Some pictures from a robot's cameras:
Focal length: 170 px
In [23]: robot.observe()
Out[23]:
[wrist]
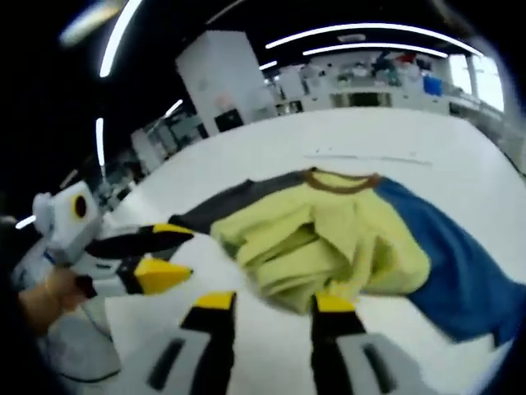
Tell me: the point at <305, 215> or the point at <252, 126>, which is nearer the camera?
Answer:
The point at <305, 215>
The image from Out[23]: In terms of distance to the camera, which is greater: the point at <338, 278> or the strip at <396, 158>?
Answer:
The strip at <396, 158>
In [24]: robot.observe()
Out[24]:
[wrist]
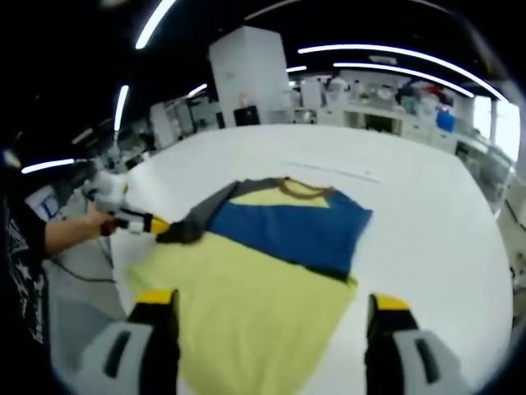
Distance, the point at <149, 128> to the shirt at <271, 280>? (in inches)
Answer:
220.6 inches
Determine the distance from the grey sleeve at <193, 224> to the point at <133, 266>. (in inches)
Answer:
6.9 inches
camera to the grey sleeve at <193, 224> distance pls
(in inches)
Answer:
13.6 inches
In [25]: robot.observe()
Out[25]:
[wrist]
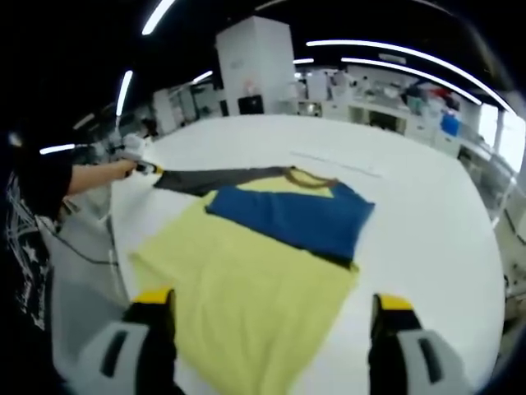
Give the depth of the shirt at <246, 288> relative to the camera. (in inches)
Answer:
8.5 inches
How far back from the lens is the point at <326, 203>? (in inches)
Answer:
12.7 inches
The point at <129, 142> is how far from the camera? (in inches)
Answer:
13.5 inches
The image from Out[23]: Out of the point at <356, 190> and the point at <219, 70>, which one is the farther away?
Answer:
The point at <219, 70>
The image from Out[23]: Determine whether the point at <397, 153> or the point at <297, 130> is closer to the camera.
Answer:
The point at <397, 153>
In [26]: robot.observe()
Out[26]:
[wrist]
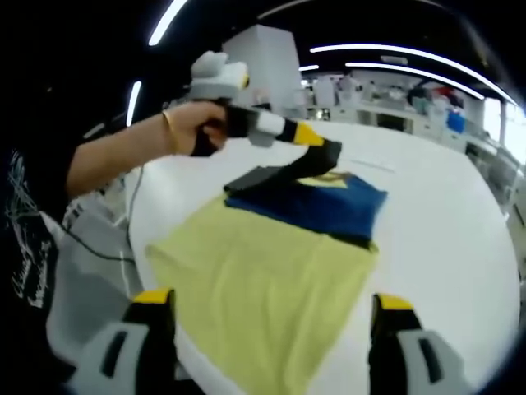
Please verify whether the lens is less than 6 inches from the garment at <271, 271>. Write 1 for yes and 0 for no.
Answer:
0
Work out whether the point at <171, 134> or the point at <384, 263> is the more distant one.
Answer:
The point at <384, 263>
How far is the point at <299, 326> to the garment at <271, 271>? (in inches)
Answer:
3.3 inches
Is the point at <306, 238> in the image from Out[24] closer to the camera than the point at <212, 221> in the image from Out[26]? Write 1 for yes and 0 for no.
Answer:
1
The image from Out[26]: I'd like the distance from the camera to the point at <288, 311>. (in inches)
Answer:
6.7 inches
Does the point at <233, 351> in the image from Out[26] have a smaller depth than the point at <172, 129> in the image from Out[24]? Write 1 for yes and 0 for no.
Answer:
1
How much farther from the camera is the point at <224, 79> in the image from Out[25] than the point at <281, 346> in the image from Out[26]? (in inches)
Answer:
77.2 inches
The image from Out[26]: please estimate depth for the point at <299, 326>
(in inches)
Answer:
6.0 inches
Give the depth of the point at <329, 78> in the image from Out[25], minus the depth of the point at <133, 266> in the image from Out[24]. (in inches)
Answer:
56.9 inches
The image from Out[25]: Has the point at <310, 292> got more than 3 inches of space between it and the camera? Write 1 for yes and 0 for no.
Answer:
1
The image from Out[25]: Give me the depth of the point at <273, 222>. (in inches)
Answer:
11.9 inches
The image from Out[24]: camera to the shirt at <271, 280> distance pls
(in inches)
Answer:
8.9 inches
